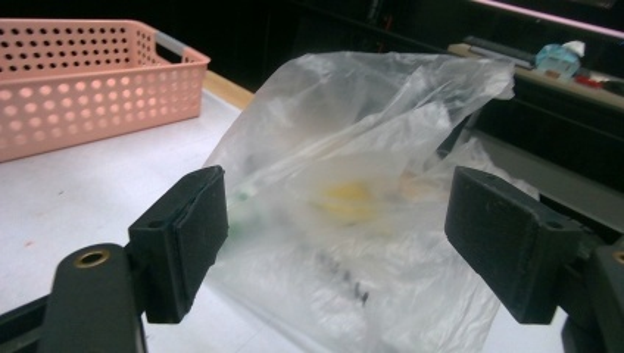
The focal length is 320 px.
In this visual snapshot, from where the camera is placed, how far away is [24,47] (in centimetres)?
42.9

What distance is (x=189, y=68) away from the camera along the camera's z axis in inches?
16.10

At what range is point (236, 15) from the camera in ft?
4.695

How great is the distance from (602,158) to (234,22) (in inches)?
64.87

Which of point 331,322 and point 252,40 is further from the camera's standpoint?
point 252,40

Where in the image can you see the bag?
[353,169]

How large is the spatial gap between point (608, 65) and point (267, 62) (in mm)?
1333

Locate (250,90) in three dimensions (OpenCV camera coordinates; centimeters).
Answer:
(-29.1, -41.2, 153.4)

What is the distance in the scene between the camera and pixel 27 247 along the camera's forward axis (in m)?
0.245

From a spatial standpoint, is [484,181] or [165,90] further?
[165,90]

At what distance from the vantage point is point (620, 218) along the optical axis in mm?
1285

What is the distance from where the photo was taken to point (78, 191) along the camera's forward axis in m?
0.301

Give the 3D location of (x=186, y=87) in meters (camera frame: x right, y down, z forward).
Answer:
(-0.166, -0.117, 0.421)

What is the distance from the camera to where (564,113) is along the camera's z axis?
1277 mm

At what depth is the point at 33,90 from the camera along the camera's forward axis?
0.971 ft

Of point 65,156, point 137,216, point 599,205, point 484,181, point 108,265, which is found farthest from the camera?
point 599,205

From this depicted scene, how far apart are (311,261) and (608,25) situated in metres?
1.478

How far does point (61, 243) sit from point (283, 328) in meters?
0.190

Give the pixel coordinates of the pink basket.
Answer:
(89, 81)
